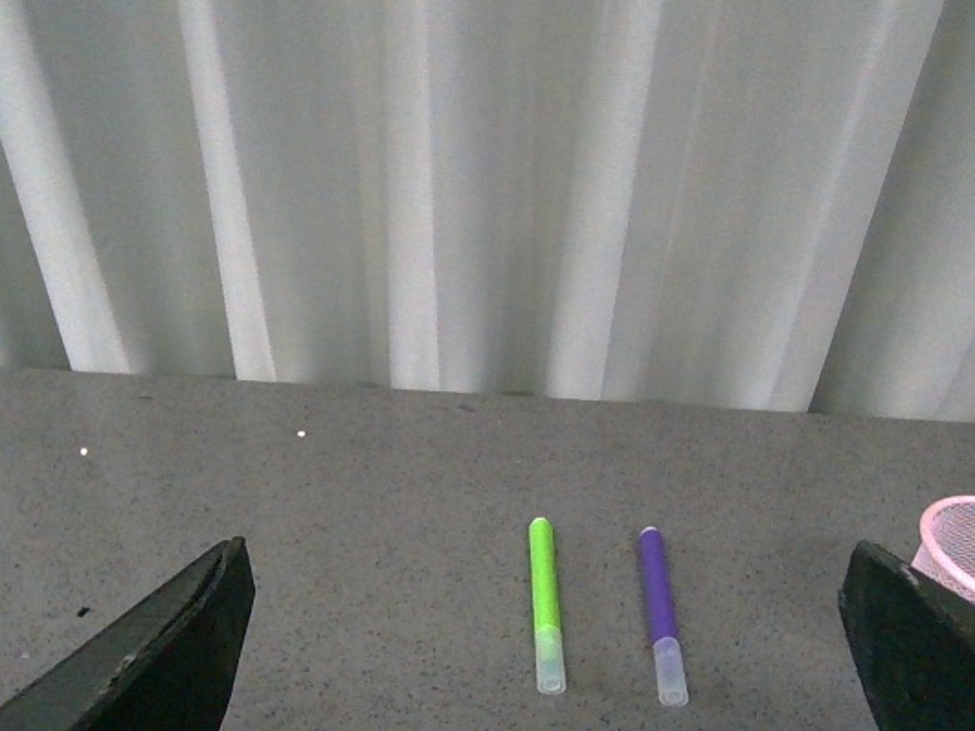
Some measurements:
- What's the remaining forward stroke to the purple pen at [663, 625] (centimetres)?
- around 23.7 cm
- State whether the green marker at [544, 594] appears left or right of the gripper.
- right
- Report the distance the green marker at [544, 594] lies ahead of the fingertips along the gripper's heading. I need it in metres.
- around 0.260 m
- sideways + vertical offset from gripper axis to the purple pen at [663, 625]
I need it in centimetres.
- 10.4 cm right, then 25.5 cm down
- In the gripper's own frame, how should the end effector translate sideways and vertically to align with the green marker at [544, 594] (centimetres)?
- 3.5 cm right, then 25.2 cm down
